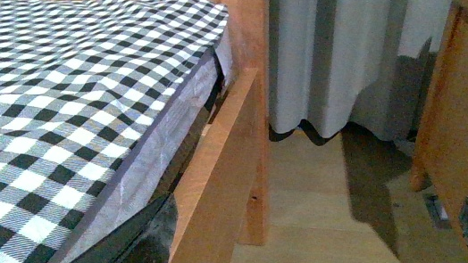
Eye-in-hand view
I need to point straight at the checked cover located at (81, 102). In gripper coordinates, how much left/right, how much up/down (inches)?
Move the gripper 5.6 inches left and 1.1 inches down.
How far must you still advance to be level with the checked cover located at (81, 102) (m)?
Around 0.134 meters to go.
